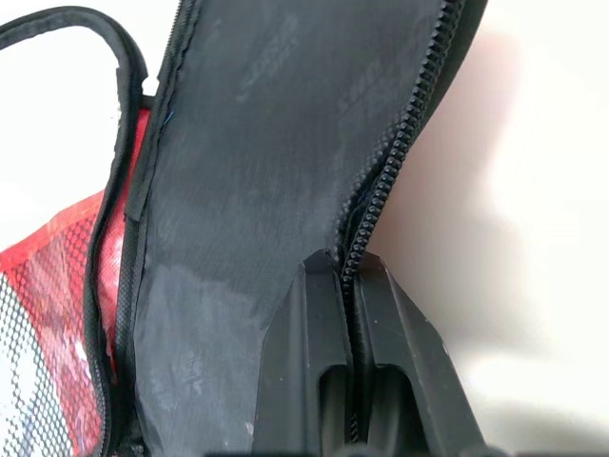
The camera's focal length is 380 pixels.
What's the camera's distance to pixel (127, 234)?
Roughly 161 millimeters from the viewpoint.
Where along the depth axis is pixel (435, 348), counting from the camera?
It's about 63 millimeters away.
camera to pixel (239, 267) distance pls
123 millimeters from the camera.
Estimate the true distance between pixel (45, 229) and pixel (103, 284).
Roughly 48 millimeters in a straight line.
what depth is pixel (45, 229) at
Its depth is about 179 millimeters.
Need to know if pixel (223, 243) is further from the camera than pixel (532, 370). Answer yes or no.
Yes.
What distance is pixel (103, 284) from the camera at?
Roughly 161 millimeters from the viewpoint.
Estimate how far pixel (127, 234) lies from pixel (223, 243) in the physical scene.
Estimated: 56 millimeters.
